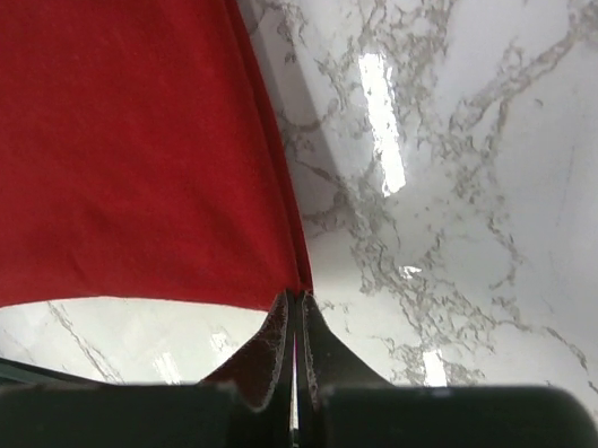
Query: What's the camera depth reading for point (27, 379), in m? Leave out the unit.
Result: 0.381
Query: Depth ordering question: point (8, 25) in front of point (570, 332) relative to the camera?
Result: No.
Query: Determine whether point (581, 262) is positioned farther from the camera than point (83, 298).
Result: No.
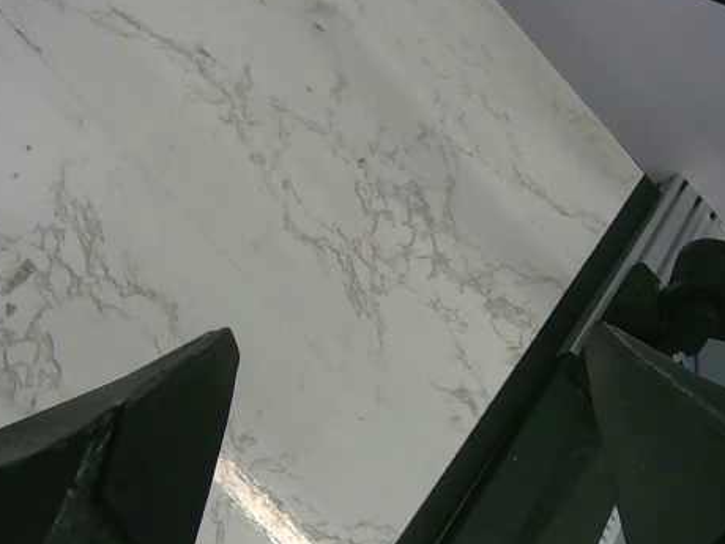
Query: What's the camera depth reading for point (431, 443), in m? Leave out the unit.
Result: 0.481
Query: Depth ordering question: point (180, 440) in front of point (495, 260) relative to the camera?
Result: Yes.
Query: Determine whether point (508, 160) is positioned farther from the camera than point (405, 508).
Result: Yes.
